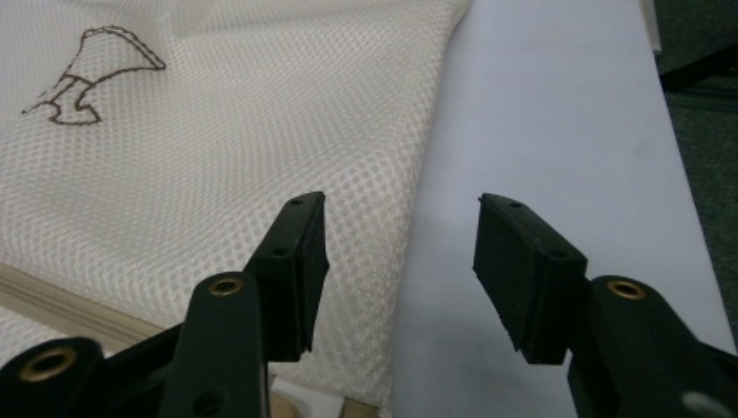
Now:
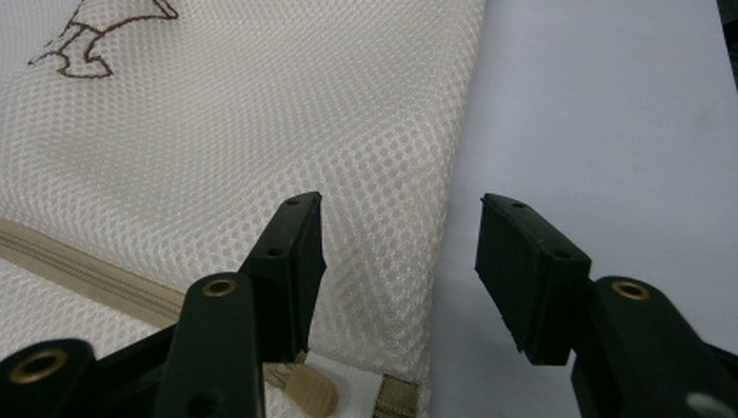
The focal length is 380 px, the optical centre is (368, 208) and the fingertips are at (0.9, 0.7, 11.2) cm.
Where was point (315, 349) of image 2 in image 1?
[281, 374]
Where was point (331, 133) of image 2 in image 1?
[300, 170]
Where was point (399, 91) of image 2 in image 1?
[362, 131]
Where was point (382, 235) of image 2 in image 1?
[344, 263]
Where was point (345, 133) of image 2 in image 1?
[312, 170]
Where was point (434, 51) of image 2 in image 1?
[395, 94]
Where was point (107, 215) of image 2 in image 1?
[86, 251]
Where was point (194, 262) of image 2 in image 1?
[166, 293]
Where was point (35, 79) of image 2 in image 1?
[27, 126]
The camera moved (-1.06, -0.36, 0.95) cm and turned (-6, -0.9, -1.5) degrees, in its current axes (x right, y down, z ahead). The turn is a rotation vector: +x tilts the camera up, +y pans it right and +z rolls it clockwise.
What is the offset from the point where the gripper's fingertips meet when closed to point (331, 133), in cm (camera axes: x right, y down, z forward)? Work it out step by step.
Same point in image 1: (300, 170)
Lens distortion: small
Corrected for the turn = (300, 170) rotated by (6, 0.9, 1.5) degrees = (307, 128)
Disparity in x = 307 - 331 = -24 px
Pixels from centre = 307 - 368 = -61 px
Depth = (focal length × move right - pixels from centre × move ahead) / disparity = (380 × (-1.06) - (-61) × 0.95) / (-24) = (-402.8 - (-57.95)) / (-24) = -344.85 / (-24) = 14.4 cm
Right of the camera = (x - centre x) × depth / focal length = (331 - 368) × 14.4 / 380 = -1.4 cm
Down from the camera = (y - centre y) × depth / focal length = (133 - 208) × 14.4 / 380 = -2.8 cm
From the fingertips = (right, down, depth) - fingertips = (-1.4, -2.8, 14.4) - (0.9, 0.7, 11.2) = (-2.3, -3.5, 3.2) cm
If I closed now, would that point be between the fingertips? no
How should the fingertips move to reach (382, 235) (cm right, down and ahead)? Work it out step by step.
Same point in image 1: (344, 263)
Lens distortion: small
Corrected for the turn = (344, 263) rotated by (6, 0.9, 1.5) degrees = (349, 222)
Disparity in x = 349 - 382 = -33 px
Pixels from centre = 349 - 368 = -19 px
Depth = (focal length × move right - pixels from centre × move ahead) / disparity = (380 × (-1.06) - (-19) × 0.95) / (-33) = (-402.8 - (-18.05)) / (-33) = -384.75 / (-33) = 11.7 cm
Right of the camera = (x - centre x) × depth / focal length = (382 - 368) × 11.7 / 380 = 0.4 cm
Down from the camera = (y - centre y) × depth / focal length = (235 - 208) × 11.7 / 380 = 0.8 cm
From the fingertips = (right, down, depth) - fingertips = (0.4, 0.8, 11.7) - (0.9, 0.7, 11.2) = (-0.5, 0.1, 0.5) cm
If I closed now, would that point be between the fingertips? yes
